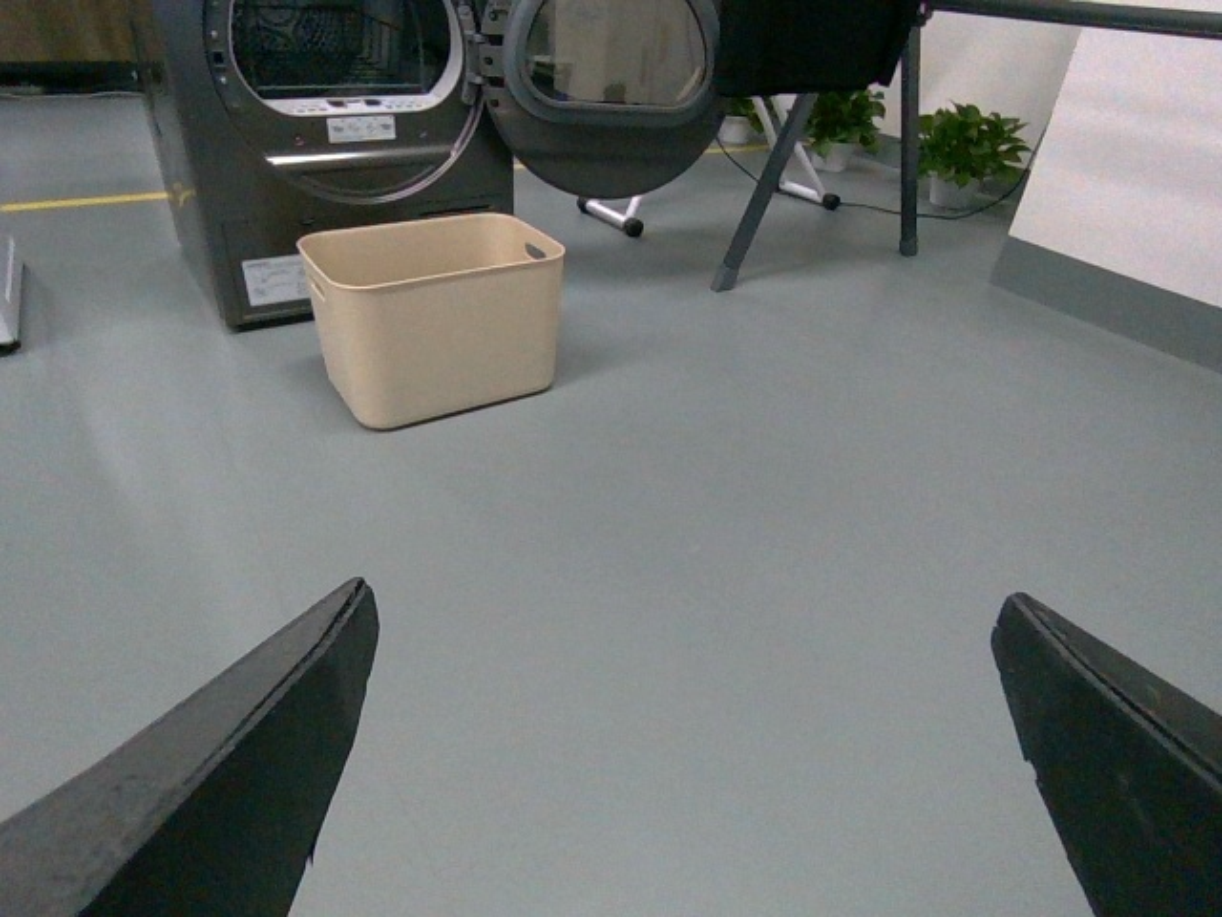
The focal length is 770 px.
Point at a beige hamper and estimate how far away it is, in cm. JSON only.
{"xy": [392, 316], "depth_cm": 109.2}
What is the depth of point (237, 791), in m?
0.07
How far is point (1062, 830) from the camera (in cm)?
8.8
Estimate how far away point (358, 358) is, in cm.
111.0
